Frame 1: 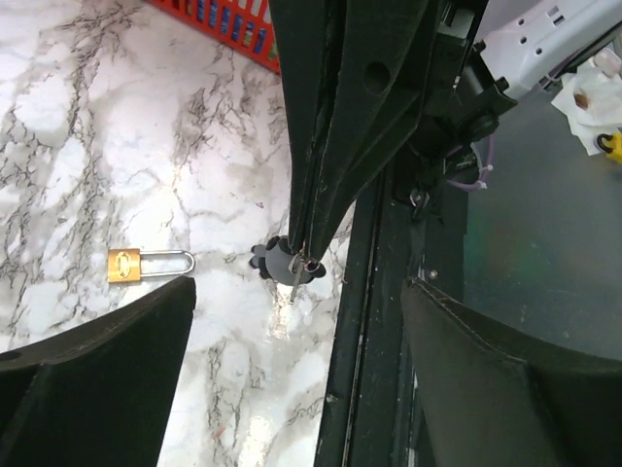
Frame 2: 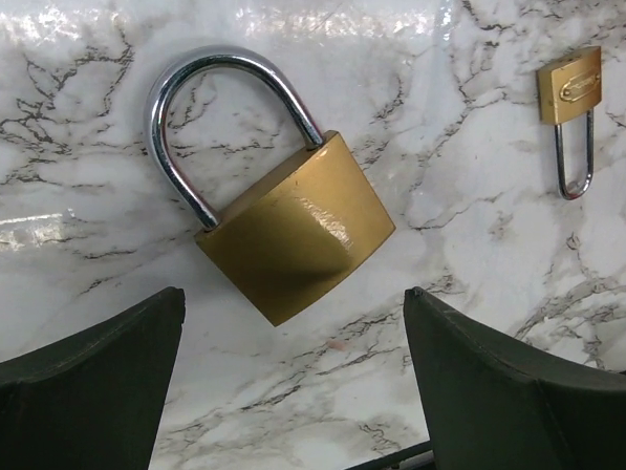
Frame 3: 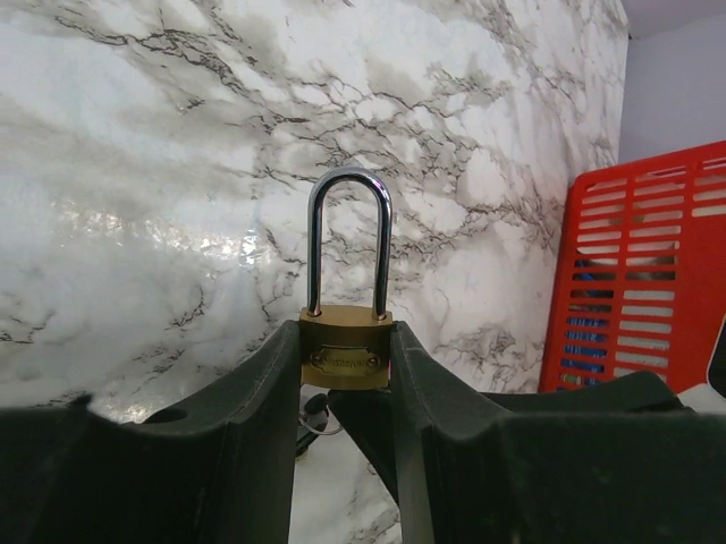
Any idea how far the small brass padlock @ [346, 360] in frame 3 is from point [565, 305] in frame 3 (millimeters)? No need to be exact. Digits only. 407
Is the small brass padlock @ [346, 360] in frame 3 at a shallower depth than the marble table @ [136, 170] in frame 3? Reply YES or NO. YES
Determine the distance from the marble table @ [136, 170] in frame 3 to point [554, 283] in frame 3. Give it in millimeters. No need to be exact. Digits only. 428
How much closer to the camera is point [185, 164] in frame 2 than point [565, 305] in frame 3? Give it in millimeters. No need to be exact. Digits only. 307
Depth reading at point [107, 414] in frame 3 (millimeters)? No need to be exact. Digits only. 157
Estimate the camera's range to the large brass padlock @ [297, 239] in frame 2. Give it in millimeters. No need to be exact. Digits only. 153
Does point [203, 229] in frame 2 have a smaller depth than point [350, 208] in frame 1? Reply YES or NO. YES
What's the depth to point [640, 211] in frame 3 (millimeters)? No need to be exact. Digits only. 428
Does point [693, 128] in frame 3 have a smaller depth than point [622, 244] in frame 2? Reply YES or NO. NO
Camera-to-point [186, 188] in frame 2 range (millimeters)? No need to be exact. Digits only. 144
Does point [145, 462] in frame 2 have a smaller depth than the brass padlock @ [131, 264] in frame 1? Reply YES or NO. YES
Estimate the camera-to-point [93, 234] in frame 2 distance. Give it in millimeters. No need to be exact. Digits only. 145
